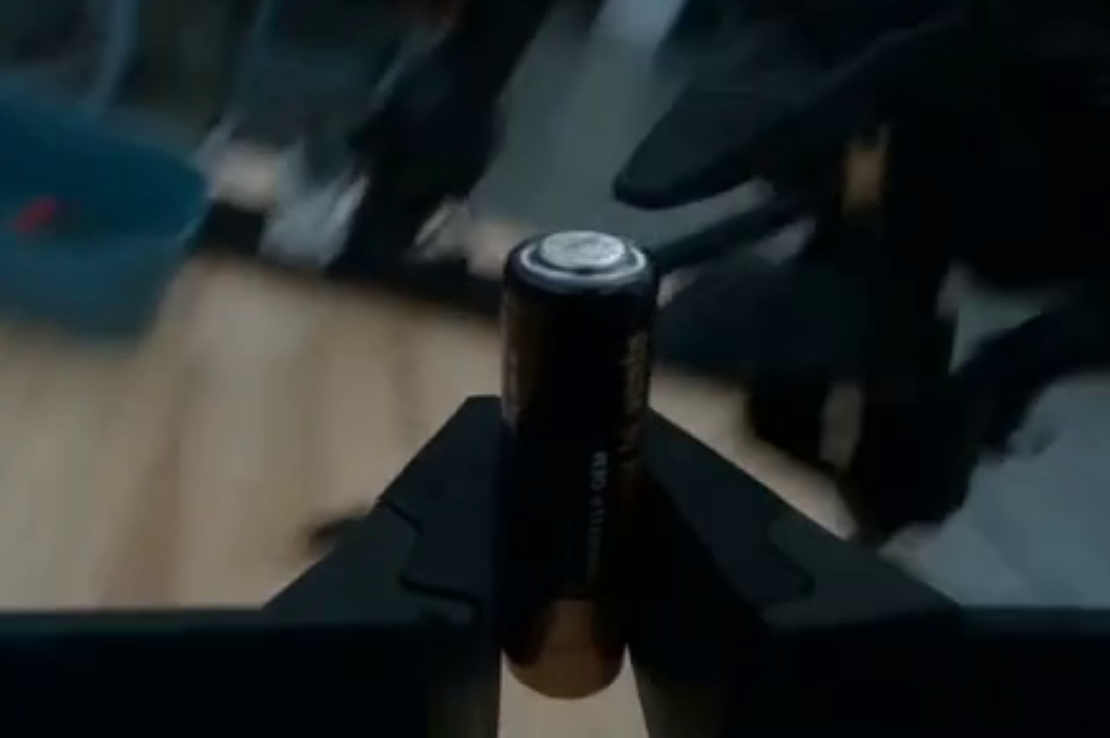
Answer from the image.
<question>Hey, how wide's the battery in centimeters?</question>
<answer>1.3 cm</answer>
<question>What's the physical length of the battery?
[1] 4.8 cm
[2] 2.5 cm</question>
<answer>1</answer>
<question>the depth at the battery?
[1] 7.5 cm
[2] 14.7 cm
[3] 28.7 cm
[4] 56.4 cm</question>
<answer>1</answer>
